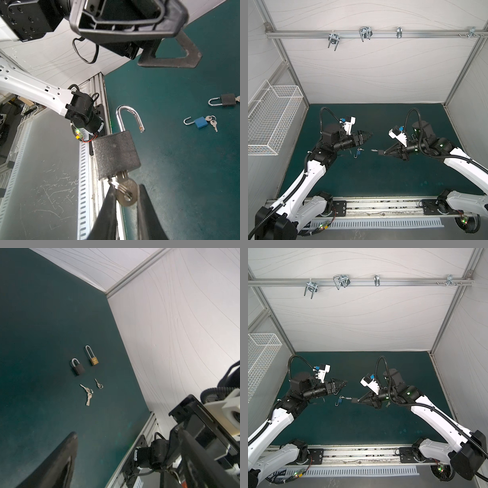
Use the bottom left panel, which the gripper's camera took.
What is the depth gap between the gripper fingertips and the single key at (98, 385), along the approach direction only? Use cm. 34.4 cm from the fingertips.
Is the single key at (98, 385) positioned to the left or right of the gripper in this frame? Left, as far as I can tell.
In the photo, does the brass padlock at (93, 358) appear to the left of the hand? Yes
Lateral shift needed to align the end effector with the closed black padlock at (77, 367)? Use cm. 15.1 cm left or so.
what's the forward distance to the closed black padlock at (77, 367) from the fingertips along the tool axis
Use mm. 313 mm forward.
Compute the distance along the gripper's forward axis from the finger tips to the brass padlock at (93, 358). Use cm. Around 39.0 cm forward.
